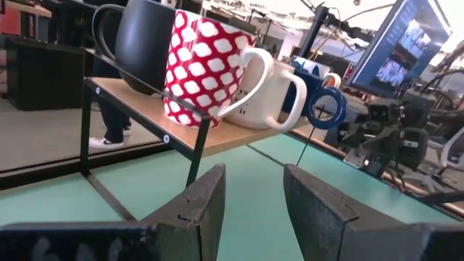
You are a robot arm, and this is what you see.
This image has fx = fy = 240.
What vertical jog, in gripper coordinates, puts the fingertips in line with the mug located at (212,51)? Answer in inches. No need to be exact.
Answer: Up 2 inches.
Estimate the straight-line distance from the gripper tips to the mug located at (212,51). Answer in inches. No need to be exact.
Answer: Approx. 5 inches.
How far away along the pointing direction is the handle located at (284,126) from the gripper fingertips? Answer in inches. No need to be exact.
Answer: Approx. 7 inches.
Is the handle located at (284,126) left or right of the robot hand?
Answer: Right.
